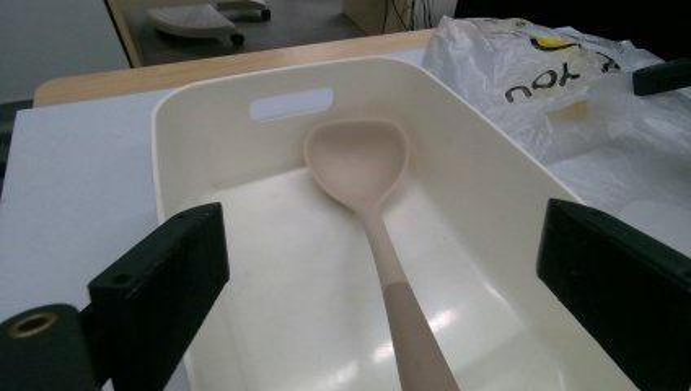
Query: in the picture how much farther away pixel column 225, row 28 is than pixel column 631, row 147
[a] 1257 mm [b] 431 mm [c] 736 mm
Result: a
Query: Please report how much more distance separates the camera from pixel column 536, row 132 than from the tub located at column 202, row 123.
[a] 70 mm [b] 138 mm [c] 270 mm [d] 527 mm
Result: b
Query: What depth would a depth sensor at the camera report for pixel column 507, row 230?
[a] 424 mm [b] 240 mm
Result: b
Query: Can you tell me which is farther away, pixel column 563, row 119 or pixel column 403, row 79?
[a] pixel column 563, row 119 [b] pixel column 403, row 79
Result: a
Query: Estimate depth: pixel column 111, row 250.
[a] 150 mm [b] 253 mm
Result: b
